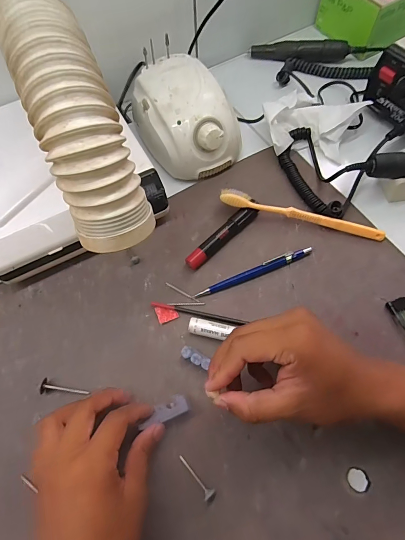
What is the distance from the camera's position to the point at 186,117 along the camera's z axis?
0.38 metres

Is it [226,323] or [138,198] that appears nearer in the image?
[138,198]

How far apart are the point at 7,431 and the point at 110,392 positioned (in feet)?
0.34

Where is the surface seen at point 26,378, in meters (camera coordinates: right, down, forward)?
(-0.172, 0.105, 0.332)

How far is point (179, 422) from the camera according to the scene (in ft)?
1.00

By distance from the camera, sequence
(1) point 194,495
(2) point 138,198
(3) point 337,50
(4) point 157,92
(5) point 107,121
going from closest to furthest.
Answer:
(5) point 107,121 < (2) point 138,198 < (1) point 194,495 < (4) point 157,92 < (3) point 337,50

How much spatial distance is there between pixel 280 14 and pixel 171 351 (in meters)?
0.61

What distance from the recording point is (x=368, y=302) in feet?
1.15

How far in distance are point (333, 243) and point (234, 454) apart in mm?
239

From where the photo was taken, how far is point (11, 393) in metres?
0.32

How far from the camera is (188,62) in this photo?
16.10 inches

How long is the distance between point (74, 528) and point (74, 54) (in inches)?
11.74

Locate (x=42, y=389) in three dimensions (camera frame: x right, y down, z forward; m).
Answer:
(-0.150, 0.113, 0.320)

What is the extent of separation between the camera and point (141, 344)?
1.126 ft

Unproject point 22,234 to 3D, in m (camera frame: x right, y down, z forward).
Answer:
(-0.175, -0.034, 0.331)

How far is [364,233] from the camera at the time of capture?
378mm

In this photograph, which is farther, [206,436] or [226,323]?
[226,323]

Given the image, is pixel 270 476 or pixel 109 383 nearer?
pixel 270 476

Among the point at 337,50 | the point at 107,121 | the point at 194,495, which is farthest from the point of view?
the point at 337,50

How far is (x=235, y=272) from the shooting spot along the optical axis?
1.220 feet

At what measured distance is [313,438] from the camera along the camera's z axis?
0.973 ft

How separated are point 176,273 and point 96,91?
0.20 metres

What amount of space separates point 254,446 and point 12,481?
0.684 ft
